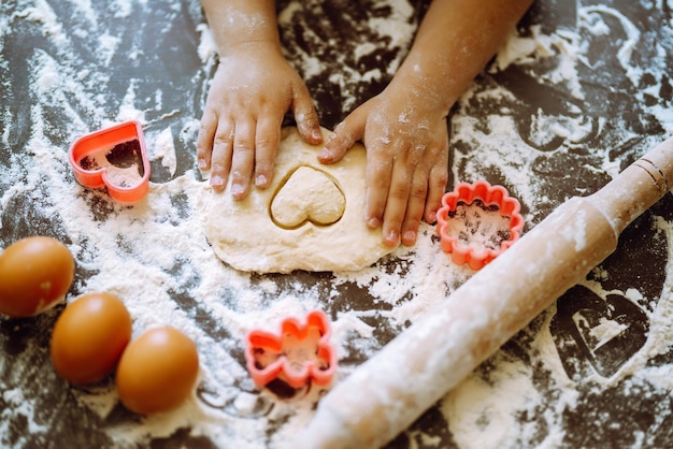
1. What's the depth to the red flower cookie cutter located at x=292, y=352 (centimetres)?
Estimated at 57.3 cm.
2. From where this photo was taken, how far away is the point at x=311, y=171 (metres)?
About 0.616 m from the camera.
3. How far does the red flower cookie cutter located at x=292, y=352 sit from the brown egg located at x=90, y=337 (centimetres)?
Around 12.1 cm.
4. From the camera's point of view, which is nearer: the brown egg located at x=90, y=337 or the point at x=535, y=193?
That would be the brown egg located at x=90, y=337.
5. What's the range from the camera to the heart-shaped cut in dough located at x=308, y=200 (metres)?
Its depth is about 0.602 m.
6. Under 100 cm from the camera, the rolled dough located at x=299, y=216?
Yes
